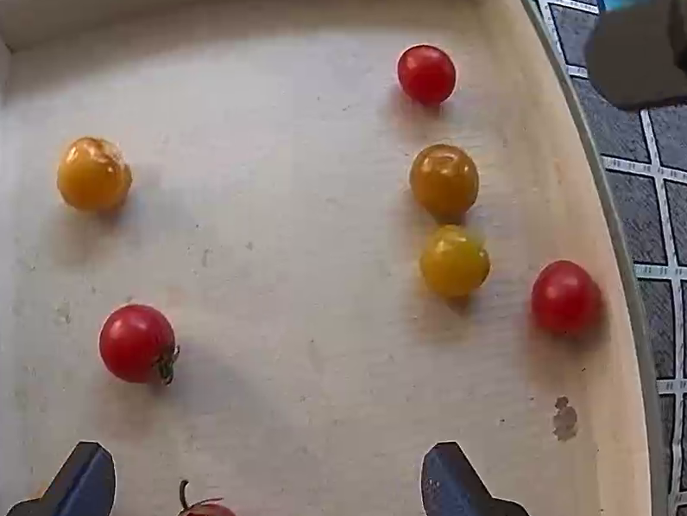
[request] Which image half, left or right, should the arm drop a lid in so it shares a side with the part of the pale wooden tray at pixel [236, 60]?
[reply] left
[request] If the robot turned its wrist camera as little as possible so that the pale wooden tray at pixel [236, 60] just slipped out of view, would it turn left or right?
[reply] right
